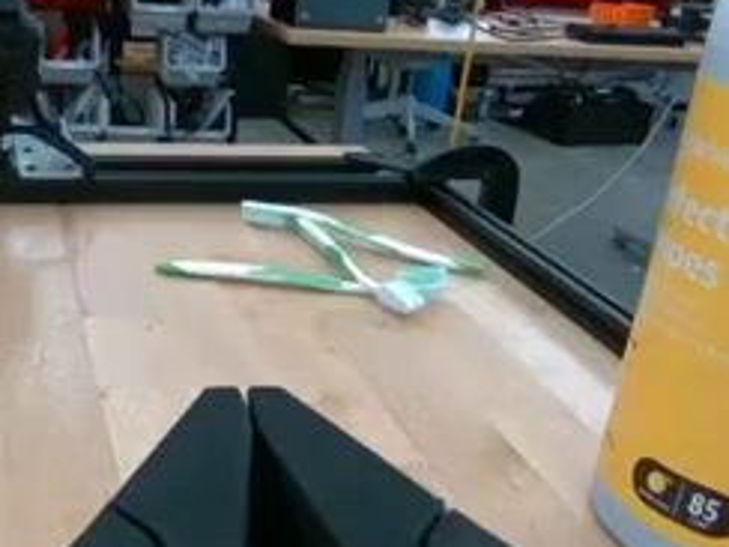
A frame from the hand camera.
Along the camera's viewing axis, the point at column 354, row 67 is 268.3 centimetres out.
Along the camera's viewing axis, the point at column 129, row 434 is 43.0 centimetres out.
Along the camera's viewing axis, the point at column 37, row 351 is 49.2 centimetres out.
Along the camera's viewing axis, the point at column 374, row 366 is 53.8 centimetres out.
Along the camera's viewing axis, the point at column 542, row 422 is 50.7 centimetres out.
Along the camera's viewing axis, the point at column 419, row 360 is 55.4 centimetres out.
